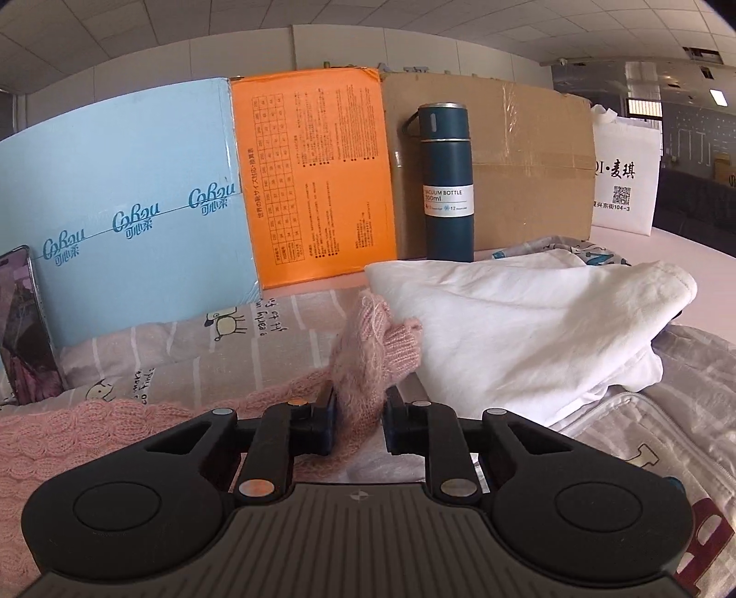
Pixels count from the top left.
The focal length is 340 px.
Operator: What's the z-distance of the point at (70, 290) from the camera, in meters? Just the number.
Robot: 0.268
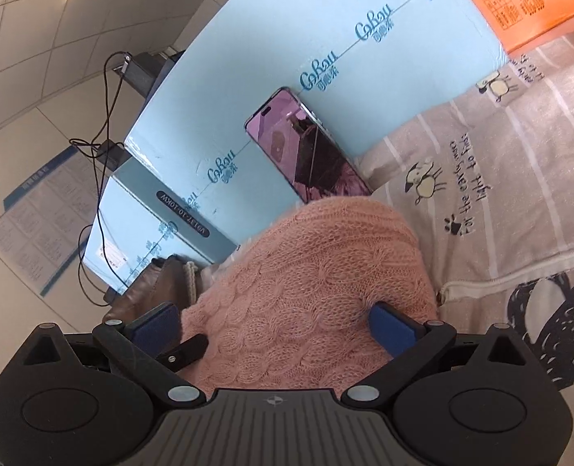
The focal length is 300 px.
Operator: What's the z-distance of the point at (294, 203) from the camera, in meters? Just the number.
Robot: 0.400
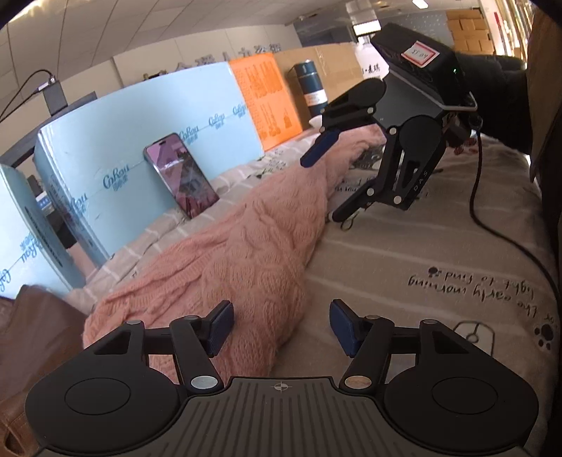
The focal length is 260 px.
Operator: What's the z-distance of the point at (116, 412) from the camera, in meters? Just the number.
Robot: 0.043
